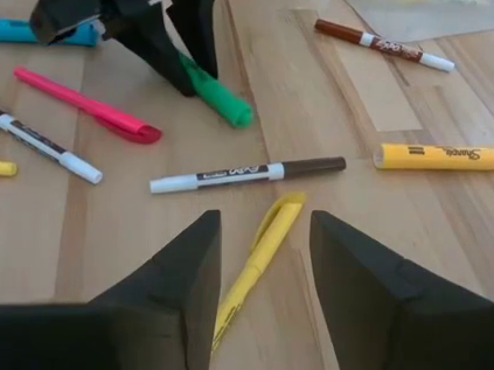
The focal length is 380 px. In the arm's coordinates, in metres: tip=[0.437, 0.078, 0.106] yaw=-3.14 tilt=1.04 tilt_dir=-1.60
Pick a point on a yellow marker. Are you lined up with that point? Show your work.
Yellow marker: at (259, 246)
Where the gripper would land if lowered vertically: (237, 336)
Offset right in the picture ≈ 0.013 m
Offset up in the picture ≈ 0.047 m
Picture right, in the arm's axes = (cos(yaw), sin(yaw)) = (cos(-3.14), sin(-3.14)) = (-1.000, -0.002)
Picture up, in the arm's axes = (-sin(yaw), cos(yaw)) = (0.002, -1.000)
Move = offset right * picture right + offset up * picture up = 0.013 * (-1.000, -0.002) + 0.047 * (0.002, -1.000) = (-0.013, -0.047) m
Target = tip + move = (0.437, 0.078) + (-0.013, -0.047) = (0.424, 0.031) m
Length of the move = sqrt((-0.013)^2 + (-0.047)^2) = 0.049 m
Lined up (within 0.02 m)? 0.049 >= 0.02, so no
